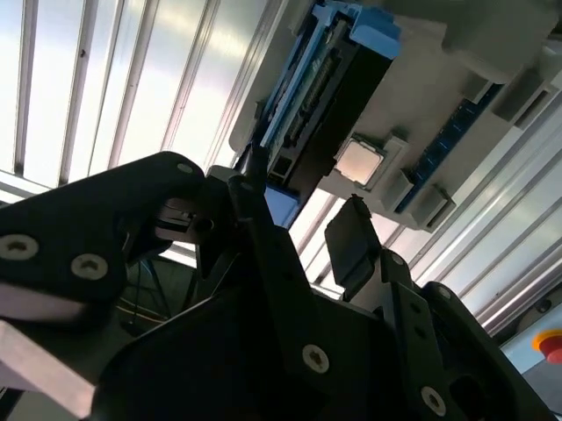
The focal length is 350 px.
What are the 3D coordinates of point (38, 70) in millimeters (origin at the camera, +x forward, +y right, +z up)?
(277, -194, 111)

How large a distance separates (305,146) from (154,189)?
0.07 metres

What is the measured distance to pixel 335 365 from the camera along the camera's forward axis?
6.5 centimetres

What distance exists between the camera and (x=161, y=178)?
0.311 feet

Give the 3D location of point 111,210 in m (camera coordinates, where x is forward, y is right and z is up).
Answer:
(0.078, -0.038, 0.000)

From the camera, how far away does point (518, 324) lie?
15.93 inches

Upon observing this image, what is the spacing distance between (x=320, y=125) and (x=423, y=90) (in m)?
0.18

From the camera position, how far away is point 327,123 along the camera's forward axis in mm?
136

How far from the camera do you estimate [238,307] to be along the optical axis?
7.7 centimetres

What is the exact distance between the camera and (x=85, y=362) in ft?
0.19

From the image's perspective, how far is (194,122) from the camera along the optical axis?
29.8 centimetres

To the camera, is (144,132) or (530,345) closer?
(144,132)

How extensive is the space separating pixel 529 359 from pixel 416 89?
1.150ft

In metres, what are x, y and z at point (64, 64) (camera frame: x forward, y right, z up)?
(0.274, -0.171, 0.115)

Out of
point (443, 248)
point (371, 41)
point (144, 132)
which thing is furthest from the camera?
point (443, 248)

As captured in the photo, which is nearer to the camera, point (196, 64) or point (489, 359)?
point (489, 359)

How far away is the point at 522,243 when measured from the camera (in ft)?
1.19

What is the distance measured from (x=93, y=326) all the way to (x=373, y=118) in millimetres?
266

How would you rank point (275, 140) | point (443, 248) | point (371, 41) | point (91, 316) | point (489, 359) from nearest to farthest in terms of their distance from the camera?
1. point (91, 316)
2. point (489, 359)
3. point (371, 41)
4. point (275, 140)
5. point (443, 248)

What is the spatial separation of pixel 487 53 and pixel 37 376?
165mm

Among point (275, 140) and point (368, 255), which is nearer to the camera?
point (368, 255)

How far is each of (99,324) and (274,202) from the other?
0.10 metres

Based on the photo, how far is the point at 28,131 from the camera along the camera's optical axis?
30.4 cm
